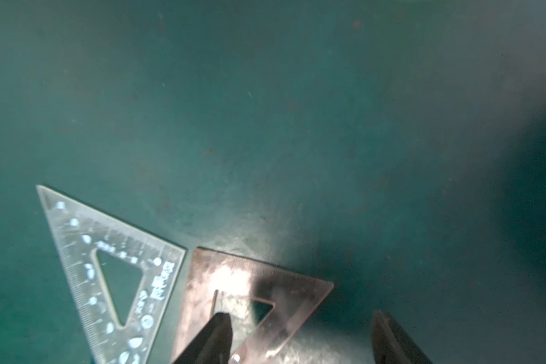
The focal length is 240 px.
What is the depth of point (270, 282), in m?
0.120
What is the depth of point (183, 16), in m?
0.132
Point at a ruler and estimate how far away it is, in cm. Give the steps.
Position in the image: (86, 231)
Endpoints: (73, 299), (181, 264)
Span in the image = sqrt((181 - 73)^2 + (299 - 264)^2) = 114 px
Real span ≈ 6.5 cm
Distance from the camera = focal length * real span / span in the image = 240 * 6.5 / 114 = 13.7 cm
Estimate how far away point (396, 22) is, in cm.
12.2
